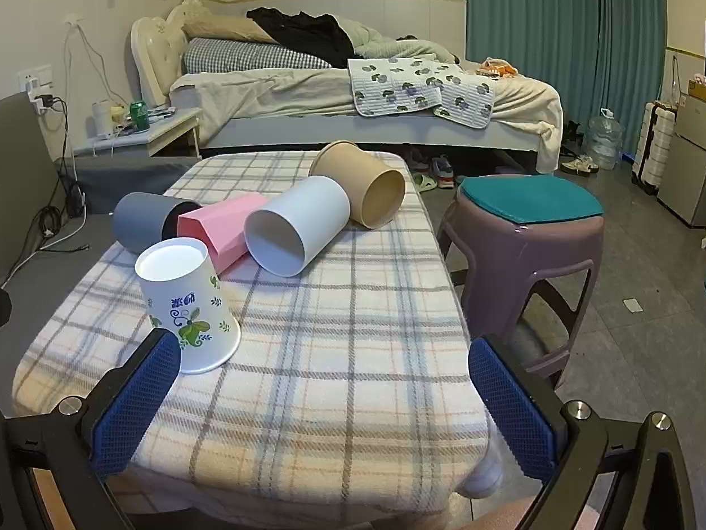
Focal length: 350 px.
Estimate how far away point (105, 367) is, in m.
0.225
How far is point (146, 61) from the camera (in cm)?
135.2
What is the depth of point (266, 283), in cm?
32.2
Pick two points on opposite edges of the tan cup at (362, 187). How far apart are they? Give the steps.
Actual size ≈ 11.5 cm
Opposite edges: (314, 160), (398, 208)
Size in the image = √((398 - 314)² + (208 - 160)²) = 97 px
